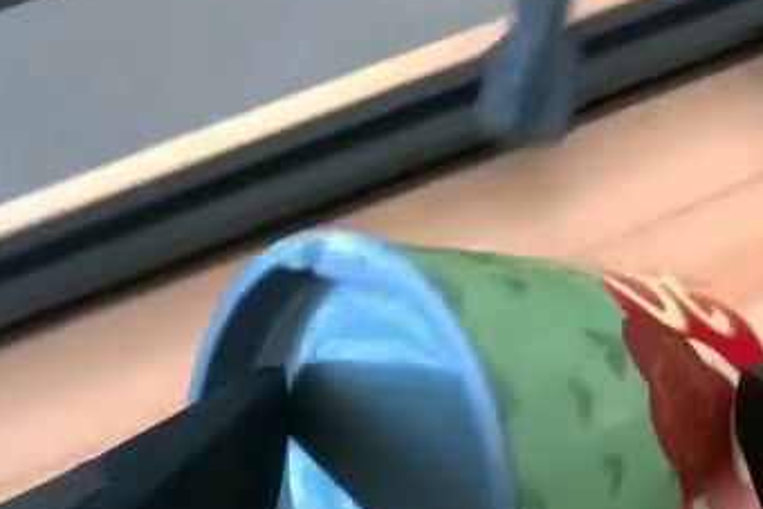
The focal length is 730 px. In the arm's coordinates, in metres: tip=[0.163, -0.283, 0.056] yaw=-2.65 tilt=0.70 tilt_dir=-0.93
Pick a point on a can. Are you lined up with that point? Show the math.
Can: at (512, 380)
Where the gripper would land if it went straight down: (524, 394)
Error right in the image ~ -0.001 m
Error up in the image ~ -0.002 m
Image right, in the arm's axes = (cos(yaw), sin(yaw)) = (cos(-2.65), sin(-2.65)) = (-0.882, -0.472)
Image up, in the arm's axes = (-sin(yaw), cos(yaw)) = (0.472, -0.882)
Move = error right * image right + error up * image up = -0.001 * (-0.882, -0.472) + (-0.002) * (0.472, -0.882) = (0.000, 0.002) m
Target = tip + move = (0.163, -0.283) + (0.000, 0.002) = (0.163, -0.281) m
Length of the move = sqrt(0.000**2 + 0.002**2) = 0.002 m
Lined up (within 0.02 m)? 0.002 < 0.02, so yes
